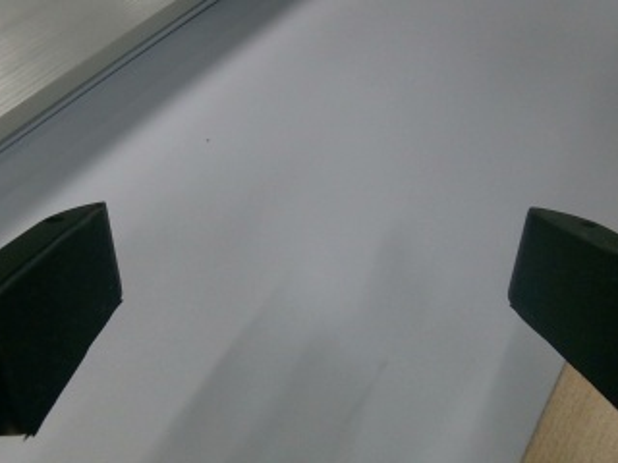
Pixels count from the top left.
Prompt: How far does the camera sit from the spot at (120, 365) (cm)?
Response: 13.5 cm

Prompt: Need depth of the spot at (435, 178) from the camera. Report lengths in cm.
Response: 17.9 cm

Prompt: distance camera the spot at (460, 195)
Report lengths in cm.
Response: 17.4 cm

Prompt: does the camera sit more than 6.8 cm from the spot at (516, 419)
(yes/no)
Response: yes

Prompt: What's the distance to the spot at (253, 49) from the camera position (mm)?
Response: 231 mm

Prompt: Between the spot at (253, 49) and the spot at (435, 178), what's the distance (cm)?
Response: 12.6 cm

